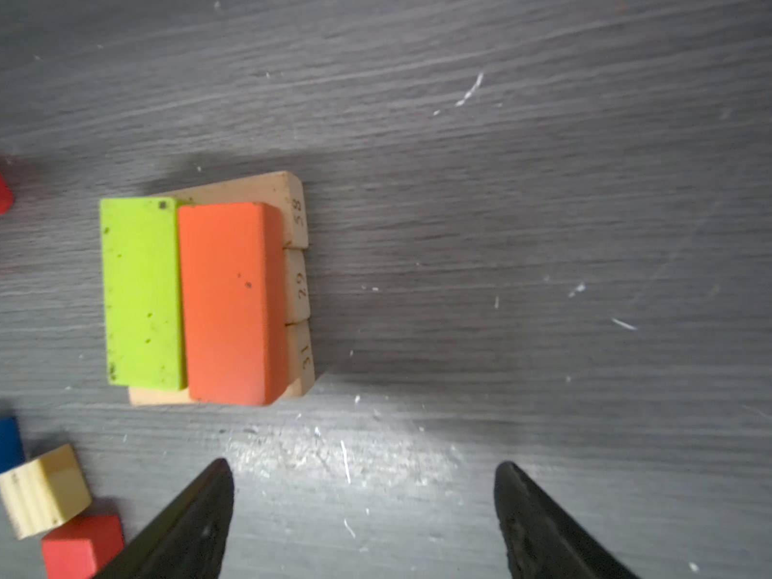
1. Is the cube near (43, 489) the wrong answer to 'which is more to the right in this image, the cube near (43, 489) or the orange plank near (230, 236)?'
Yes
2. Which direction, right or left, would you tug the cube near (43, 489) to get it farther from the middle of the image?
Left
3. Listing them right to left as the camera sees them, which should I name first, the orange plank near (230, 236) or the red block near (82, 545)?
The orange plank
